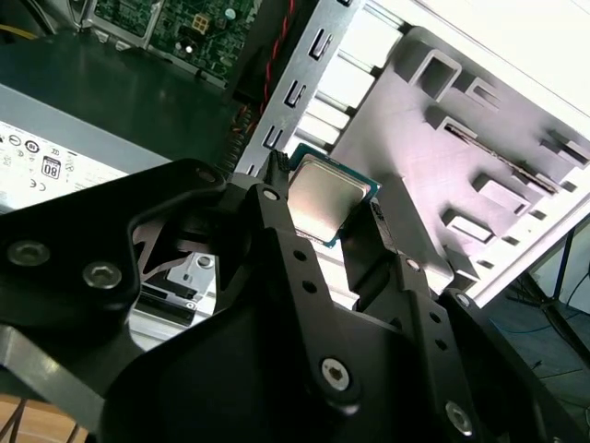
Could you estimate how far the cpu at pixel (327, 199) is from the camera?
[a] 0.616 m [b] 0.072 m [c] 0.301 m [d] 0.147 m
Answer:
[d]
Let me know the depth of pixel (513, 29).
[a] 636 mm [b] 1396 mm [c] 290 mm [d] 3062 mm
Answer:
[c]
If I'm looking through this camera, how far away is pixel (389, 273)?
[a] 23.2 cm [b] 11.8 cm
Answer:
[b]
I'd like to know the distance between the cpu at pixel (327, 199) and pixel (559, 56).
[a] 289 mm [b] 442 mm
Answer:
[a]
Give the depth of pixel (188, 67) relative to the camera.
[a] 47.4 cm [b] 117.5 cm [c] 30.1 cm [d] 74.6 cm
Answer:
[c]
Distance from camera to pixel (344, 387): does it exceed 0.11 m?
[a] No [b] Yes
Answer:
[a]
